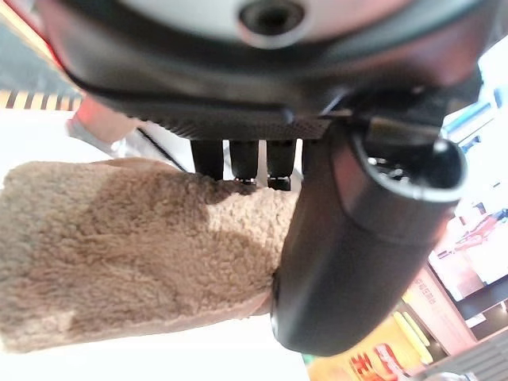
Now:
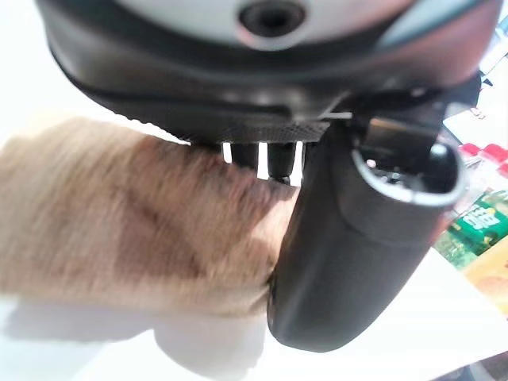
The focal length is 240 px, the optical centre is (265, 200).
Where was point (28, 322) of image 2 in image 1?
out of view
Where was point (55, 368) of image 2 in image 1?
out of view
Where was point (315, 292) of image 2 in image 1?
on the gripper
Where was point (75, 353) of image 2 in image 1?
out of view
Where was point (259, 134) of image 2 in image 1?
on the gripper
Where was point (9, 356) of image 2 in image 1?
out of view
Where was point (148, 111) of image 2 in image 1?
on the gripper
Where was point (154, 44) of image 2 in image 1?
on the gripper
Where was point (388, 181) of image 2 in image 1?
on the gripper
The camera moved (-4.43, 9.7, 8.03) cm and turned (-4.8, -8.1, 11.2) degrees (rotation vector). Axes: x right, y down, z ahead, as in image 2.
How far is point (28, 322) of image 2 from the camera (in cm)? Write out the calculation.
In image 1: out of view, so can't triangulate
Estimated depth ≈ 8.4 cm
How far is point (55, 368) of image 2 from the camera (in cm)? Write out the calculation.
In image 1: out of view, so can't triangulate
Estimated depth ≈ 7.9 cm
